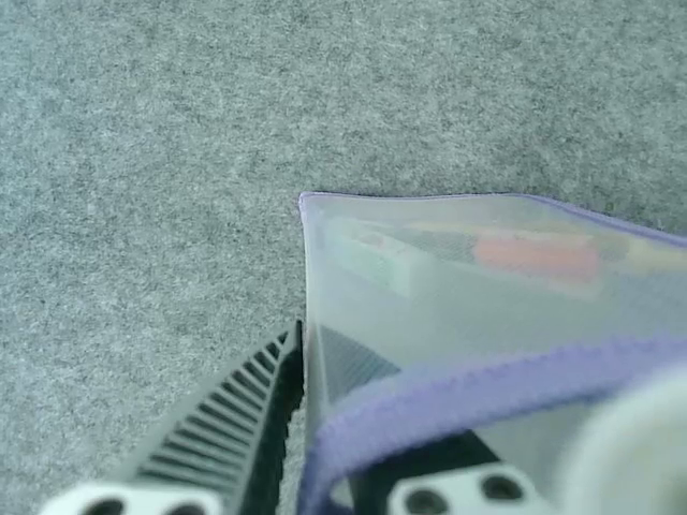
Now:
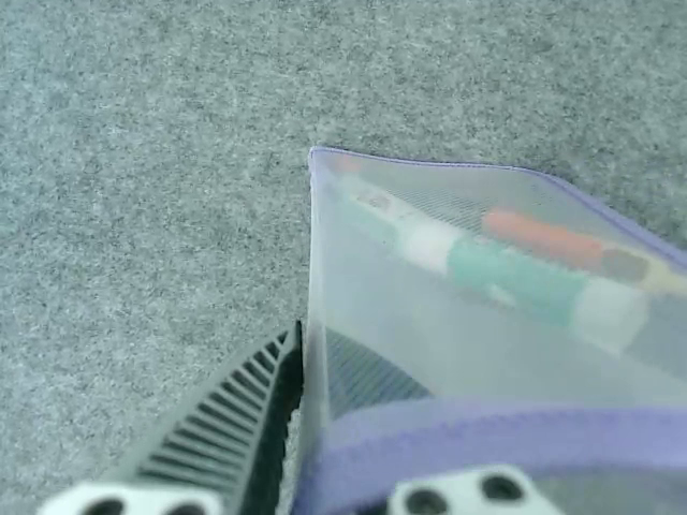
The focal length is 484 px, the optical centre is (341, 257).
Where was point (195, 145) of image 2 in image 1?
[184, 145]
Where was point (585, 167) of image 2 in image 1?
[554, 156]
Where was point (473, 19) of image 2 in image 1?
[445, 19]
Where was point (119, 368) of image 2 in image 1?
[117, 359]
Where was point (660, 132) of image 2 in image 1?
[624, 121]
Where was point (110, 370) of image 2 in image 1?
[108, 362]
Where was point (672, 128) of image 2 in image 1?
[635, 116]
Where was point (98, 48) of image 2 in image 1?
[88, 56]
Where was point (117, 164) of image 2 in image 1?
[109, 165]
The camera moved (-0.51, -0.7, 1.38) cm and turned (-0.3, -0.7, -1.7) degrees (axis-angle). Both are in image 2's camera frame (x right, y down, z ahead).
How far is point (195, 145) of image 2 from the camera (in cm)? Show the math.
Same point in image 1: (184, 145)
Lens distortion: small
Corrected for the turn = (184, 145) rotated by (0.3, 0.7, 1.7) degrees = (194, 138)
Parallax in y = 138 − 145 = -7 px, too small to triangulate
Estimated depth ≈ 27.6 cm
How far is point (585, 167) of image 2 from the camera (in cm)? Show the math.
Same point in image 1: (554, 156)
Lens distortion: small
Corrected for the turn = (554, 156) rotated by (0.3, 0.7, 1.7) degrees = (564, 159)
Parallax in x = 564 − 585 = -21 px
Pixels from centre = 564 − 341 = 223 px
Depth = (focal length × move right − pixels from centre × move ahead) / parallax = (484 × (-0.51) − 223 × 1.38) / (-21) = (-246.84 − 307.74) / (-21) = -554.58 / (-21) = 26.4 cm
